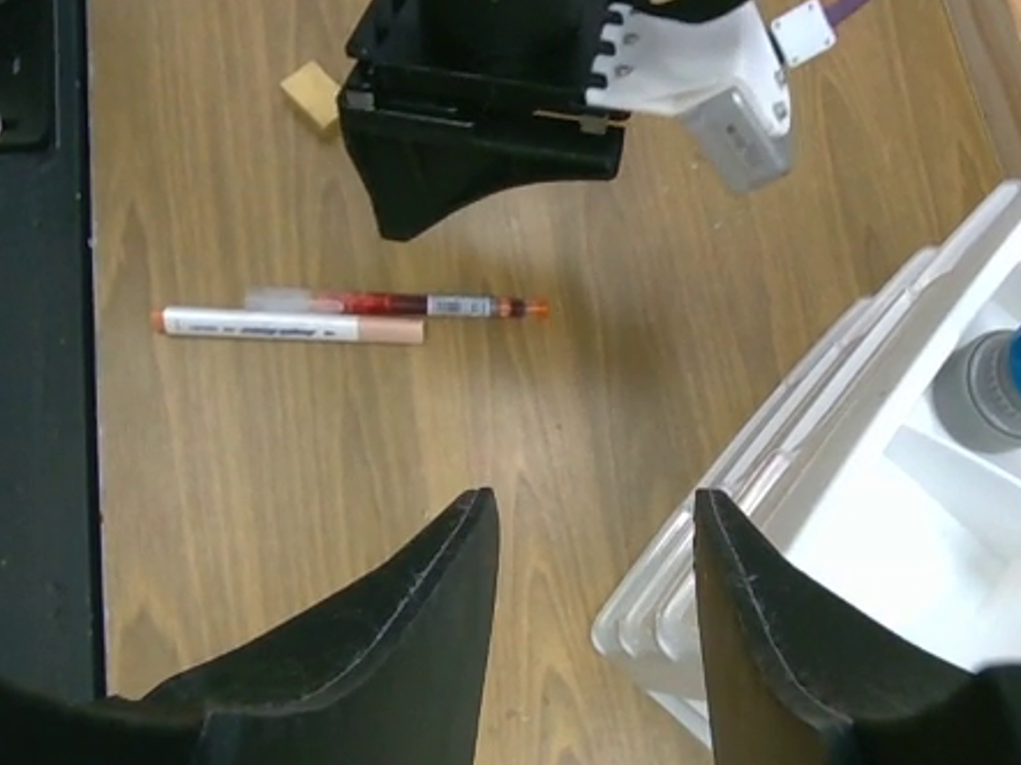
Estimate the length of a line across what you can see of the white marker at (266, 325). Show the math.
Real size ≈ 12.2 cm
Opposite edges: (153, 321), (423, 331)
Apparent size = √((423 - 153)² + (331 - 321)²) = 270 px
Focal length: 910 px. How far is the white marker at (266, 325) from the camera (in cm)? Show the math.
Depth = focal length · real size / apparent size = 910 · 12.2 / 270 = 41.1 cm
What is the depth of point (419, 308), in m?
0.440
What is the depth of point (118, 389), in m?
0.409
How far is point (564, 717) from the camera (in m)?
0.410
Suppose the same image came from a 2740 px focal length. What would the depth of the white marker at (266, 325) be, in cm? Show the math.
Depth = focal length · real size / apparent size = 2740 · 12.2 / 270 = 123.8 cm
